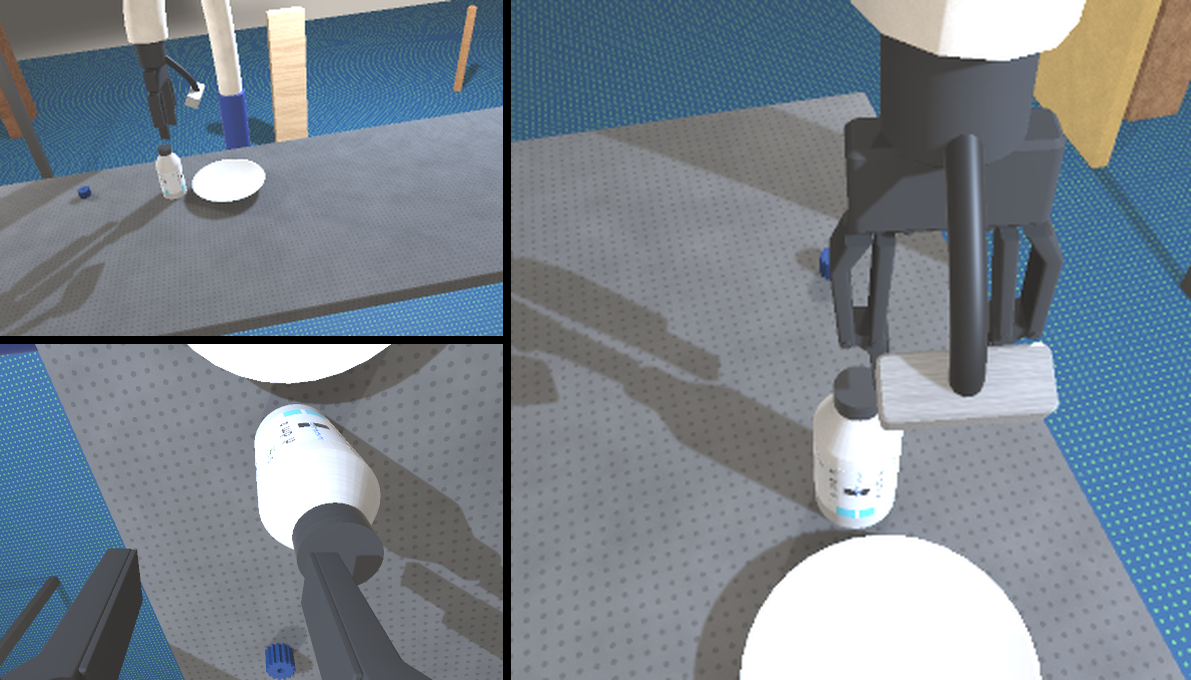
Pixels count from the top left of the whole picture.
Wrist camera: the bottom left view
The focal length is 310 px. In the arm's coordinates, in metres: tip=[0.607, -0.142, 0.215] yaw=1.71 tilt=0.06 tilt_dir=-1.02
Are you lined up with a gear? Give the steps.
Gear: at (280, 661)
Going straight down, the gripper lands at: (236, 435)
Offset right in the picture ~ 0.047 m
Offset up in the picture ~ -0.210 m
Picture right, in the arm's axes = (cos(yaw), sin(yaw)) = (cos(1.71), sin(1.71)) = (-0.139, 0.990)
Picture up, in the arm's axes = (-sin(yaw), cos(yaw)) = (-0.990, -0.139)
Move = offset right * picture right + offset up * picture up = 0.047 * (-0.139, 0.990) + (-0.210) * (-0.990, -0.139) = (0.201, 0.076) m
Target = tip + move = (0.607, -0.142) + (0.201, 0.076) = (0.808, -0.066) m
Length of the move = sqrt(0.201**2 + 0.076**2) = 0.215 m
Lined up (within 0.02 m)? 0.215 >= 0.02, so no
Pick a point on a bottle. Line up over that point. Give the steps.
Bottle: at (317, 490)
Going straight down, the gripper lands at: (236, 435)
Offset right in the picture ~ 0.035 m
Offset up in the picture ~ 0.011 m (measured in the arm's xy plane; from this camera angle, the point appears below the landing spot)
Picture right, in the arm's axes = (cos(yaw), sin(yaw)) = (cos(1.71), sin(1.71)) = (-0.139, 0.990)
Picture up, in the arm's axes = (-sin(yaw), cos(yaw)) = (-0.990, -0.139)
Move = offset right * picture right + offset up * picture up = 0.035 * (-0.139, 0.990) + 0.011 * (-0.990, -0.139) = (-0.016, 0.033) m
Target = tip + move = (0.607, -0.142) + (-0.016, 0.033) = (0.591, -0.109) m
Length of the move = sqrt((-0.016)**2 + 0.033**2) = 0.037 m
Lined up before moving (within 0.02 m)? 0.037 >= 0.02, so no
